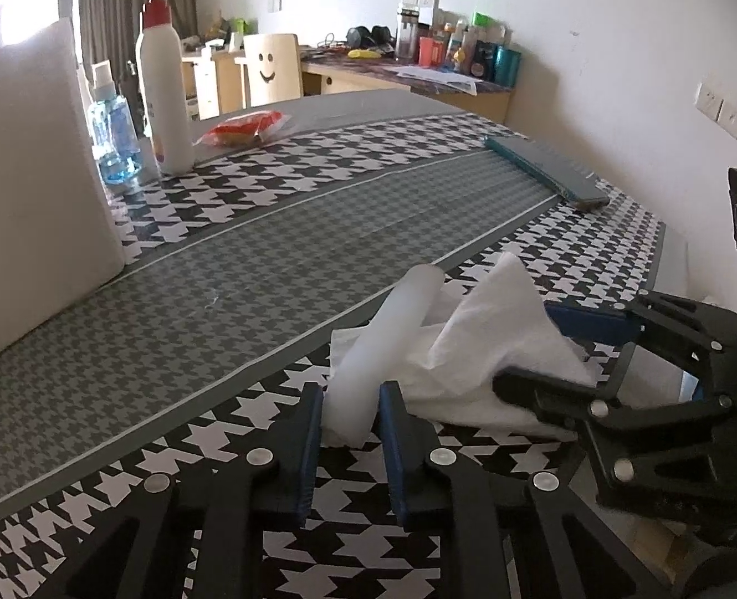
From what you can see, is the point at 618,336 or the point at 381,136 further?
the point at 381,136

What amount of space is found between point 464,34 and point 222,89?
1.158 meters

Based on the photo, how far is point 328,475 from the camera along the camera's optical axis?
0.361 ft

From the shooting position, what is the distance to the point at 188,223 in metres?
0.206

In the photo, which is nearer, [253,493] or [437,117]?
[253,493]

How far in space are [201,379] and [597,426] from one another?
0.504 ft

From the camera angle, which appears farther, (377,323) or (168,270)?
(168,270)

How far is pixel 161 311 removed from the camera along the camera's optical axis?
0.499 feet

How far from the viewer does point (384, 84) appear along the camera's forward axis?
667 millimetres

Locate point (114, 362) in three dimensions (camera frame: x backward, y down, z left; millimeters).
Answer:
(-127, 30, 120)

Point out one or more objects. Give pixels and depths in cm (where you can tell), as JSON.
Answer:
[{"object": "teal flat box", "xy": [546, 170], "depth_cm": 31.5}, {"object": "houndstooth table", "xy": [247, 262], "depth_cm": 18.3}, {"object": "white pump bottle", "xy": [160, 79], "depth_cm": 19.3}, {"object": "red snack packet", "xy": [247, 126], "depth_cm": 29.3}, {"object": "large white foam block", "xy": [9, 194]}, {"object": "white foam strip", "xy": [382, 338], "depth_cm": 13.4}]

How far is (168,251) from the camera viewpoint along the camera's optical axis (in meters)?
0.184

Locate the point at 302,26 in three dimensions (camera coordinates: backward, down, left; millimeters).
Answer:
(-1432, -1528, 340)

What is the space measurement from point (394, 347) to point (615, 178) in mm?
1122

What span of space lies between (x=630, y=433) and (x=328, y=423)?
4.17 inches

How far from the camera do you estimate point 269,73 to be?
0.915 metres

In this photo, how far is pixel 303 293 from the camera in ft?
0.559

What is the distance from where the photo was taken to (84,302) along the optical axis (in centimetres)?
14.8
